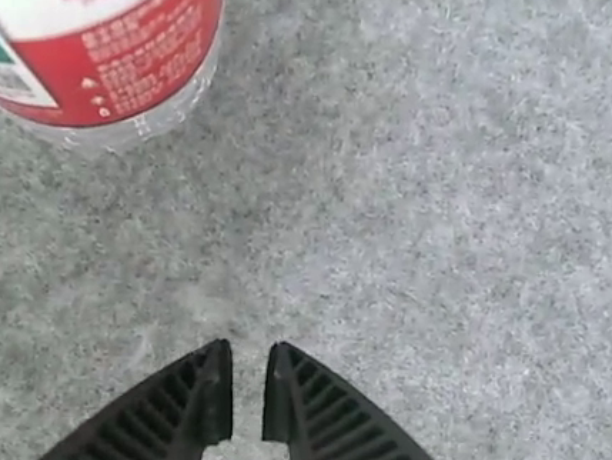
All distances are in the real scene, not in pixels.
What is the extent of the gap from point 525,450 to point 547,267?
55 mm

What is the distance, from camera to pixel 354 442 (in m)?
0.10

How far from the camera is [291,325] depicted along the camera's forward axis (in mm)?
184

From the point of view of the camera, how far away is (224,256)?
0.18 metres

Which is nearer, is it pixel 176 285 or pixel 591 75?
pixel 176 285

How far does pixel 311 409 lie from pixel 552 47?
144 millimetres

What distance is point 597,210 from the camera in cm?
19.9

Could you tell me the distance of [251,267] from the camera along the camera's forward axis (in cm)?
18.4

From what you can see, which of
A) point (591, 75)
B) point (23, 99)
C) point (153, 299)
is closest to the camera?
point (23, 99)

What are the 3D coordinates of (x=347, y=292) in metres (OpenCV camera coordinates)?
(0.012, 0.018, 0.187)

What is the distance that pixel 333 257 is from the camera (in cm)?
18.7

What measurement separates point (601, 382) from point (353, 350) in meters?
0.08

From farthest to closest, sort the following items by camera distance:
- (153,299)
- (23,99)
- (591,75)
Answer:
(591,75) > (153,299) > (23,99)

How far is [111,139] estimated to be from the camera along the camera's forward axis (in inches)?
6.21

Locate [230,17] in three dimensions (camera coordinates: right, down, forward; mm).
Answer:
(-22, -61, 187)

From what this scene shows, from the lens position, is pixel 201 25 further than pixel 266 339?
No

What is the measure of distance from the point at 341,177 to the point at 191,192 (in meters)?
0.04

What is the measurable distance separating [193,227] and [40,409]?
6.5 cm

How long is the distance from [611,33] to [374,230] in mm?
94

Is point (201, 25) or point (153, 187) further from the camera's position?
point (153, 187)

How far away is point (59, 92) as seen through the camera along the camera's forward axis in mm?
116

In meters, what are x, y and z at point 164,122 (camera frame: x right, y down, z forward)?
(-0.036, -0.027, 0.162)

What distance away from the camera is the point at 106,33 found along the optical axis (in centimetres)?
9.7
